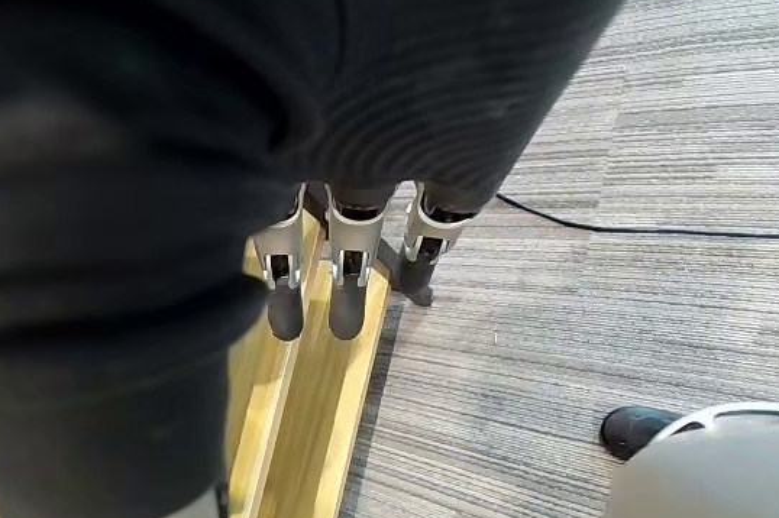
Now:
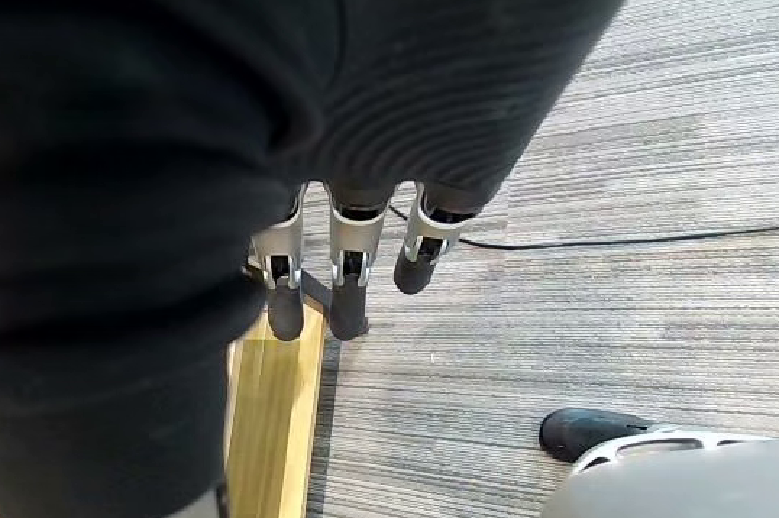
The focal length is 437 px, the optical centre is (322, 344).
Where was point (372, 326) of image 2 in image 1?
[437, 299]
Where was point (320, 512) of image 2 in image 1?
[361, 477]
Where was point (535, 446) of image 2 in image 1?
[593, 440]
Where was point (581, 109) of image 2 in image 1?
[699, 84]
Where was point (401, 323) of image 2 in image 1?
[468, 299]
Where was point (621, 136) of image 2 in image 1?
[742, 118]
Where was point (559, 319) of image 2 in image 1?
[642, 310]
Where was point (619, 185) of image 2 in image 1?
[731, 172]
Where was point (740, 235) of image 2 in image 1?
out of view
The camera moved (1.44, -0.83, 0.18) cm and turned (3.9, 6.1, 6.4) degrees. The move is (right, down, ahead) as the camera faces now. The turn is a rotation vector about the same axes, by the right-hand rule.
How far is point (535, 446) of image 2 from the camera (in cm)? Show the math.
Same point in image 1: (593, 440)
Lens distortion: small
Without the rotation = (593, 440) rotated by (-3.9, -6.1, -6.4) degrees = (546, 438)
Shift in x = 546 − 535 = 11 px
Pixels from centre = 546 − 322 = 224 px
Depth = (focal length × move right − pixels from centre × move ahead) / shift = (437 × 1.44 − 224 × 0.18) / 11 = (629.28 − 40.32) / 11 = 588.96 / 11 = 53.5 cm
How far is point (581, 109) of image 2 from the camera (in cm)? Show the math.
Same point in image 1: (699, 84)
Lens distortion: small
Without the rotation = (699, 84) rotated by (-3.9, -6.1, -6.4) degrees = (587, 107)
Shift in x = 587 − 581 = 6 px, too small to triangulate
Depth ≈ 56.7 cm
